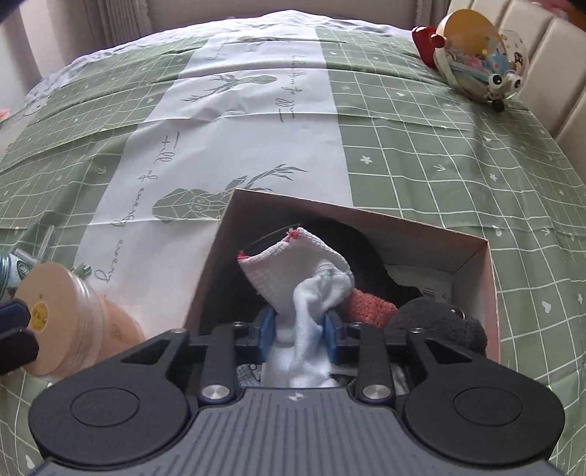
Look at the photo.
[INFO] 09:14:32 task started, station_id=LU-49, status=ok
Please report the distance between the lens and the pink box at (491,293). In centimeters, please. Use a full sentence.
Measured from the camera, the pink box at (491,293) is 15.5 centimetres away.

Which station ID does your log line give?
The station ID is LU-49.

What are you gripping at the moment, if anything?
A piece of white fabric, possibly a sock

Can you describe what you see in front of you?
My black gripper is over an open box of bundled socks or similar fabric items, which sits on a bed with a green and white patterned sheet.

Find the depth of the green-and-white check cloth at (421,154). In centimeters, please. Use a full sentence.
The green-and-white check cloth at (421,154) lies at roughly 31.5 centimetres from the camera.

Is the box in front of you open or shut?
The box is open at the top.

